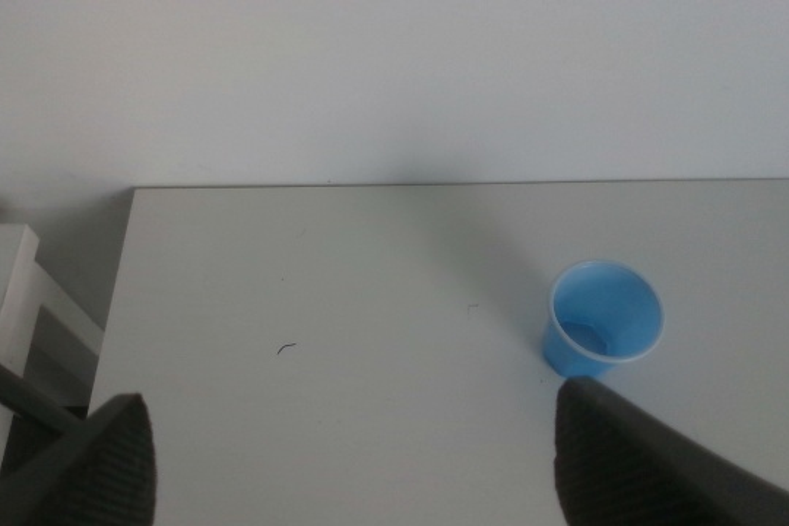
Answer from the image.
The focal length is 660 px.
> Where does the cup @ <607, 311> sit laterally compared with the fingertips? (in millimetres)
188 to the right
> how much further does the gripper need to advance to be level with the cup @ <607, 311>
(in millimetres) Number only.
331
